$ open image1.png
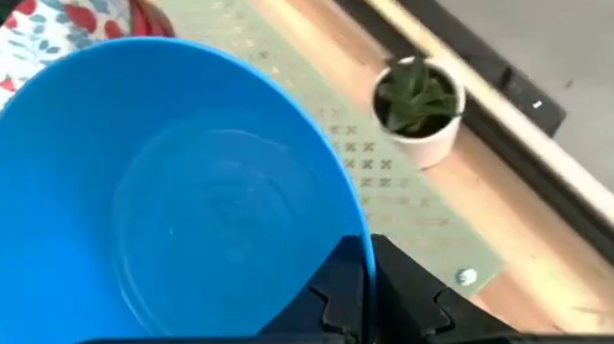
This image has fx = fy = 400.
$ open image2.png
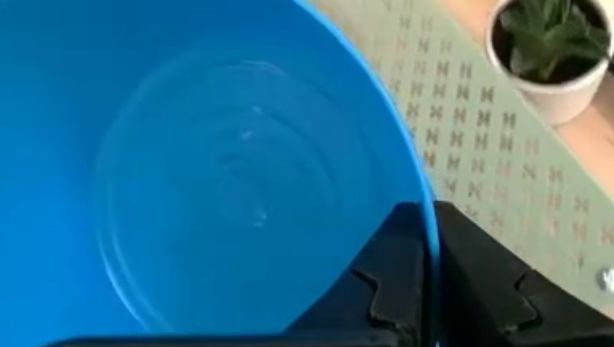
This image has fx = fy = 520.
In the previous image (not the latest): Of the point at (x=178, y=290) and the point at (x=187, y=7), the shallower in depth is the point at (x=178, y=290).
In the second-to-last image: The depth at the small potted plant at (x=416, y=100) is 12.2 inches.
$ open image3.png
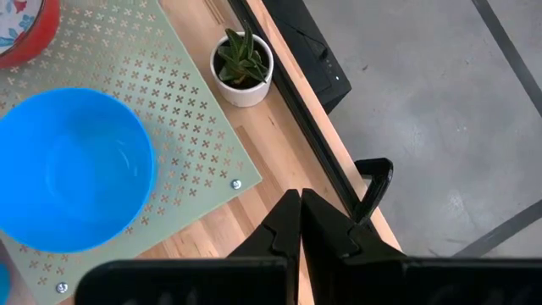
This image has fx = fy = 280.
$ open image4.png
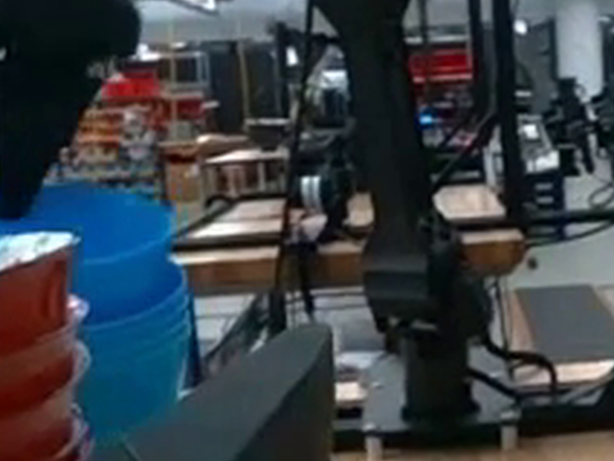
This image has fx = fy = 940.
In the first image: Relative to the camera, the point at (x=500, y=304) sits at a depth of 12.7 inches.
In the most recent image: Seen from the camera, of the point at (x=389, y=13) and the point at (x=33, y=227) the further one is the point at (x=389, y=13).
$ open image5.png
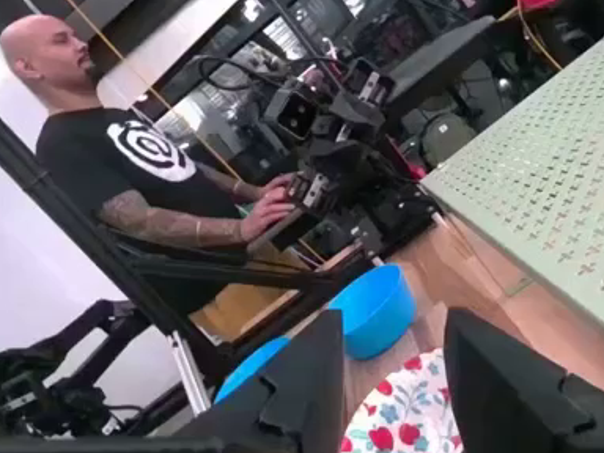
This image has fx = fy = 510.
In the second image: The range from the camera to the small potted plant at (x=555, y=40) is 11.0 inches.
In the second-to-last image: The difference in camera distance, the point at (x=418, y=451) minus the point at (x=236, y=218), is -60.7 inches.
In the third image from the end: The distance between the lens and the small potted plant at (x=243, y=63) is 12.5 inches.
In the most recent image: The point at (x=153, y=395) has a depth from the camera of 39.9 inches.
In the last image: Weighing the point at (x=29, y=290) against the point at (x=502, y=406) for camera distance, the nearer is the point at (x=502, y=406).
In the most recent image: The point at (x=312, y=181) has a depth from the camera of 23.5 inches.
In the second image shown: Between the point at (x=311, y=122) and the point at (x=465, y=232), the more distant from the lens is the point at (x=311, y=122).
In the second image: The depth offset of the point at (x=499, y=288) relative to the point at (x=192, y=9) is -2.2 inches.
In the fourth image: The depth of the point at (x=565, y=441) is 28.3 inches.
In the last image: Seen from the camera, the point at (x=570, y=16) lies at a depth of 81.1 inches.
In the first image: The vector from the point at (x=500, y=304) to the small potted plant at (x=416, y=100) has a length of 7.3 inches.
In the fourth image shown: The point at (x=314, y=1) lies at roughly 27.1 inches from the camera.
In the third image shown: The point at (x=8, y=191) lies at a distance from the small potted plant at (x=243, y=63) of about 9.4 inches.
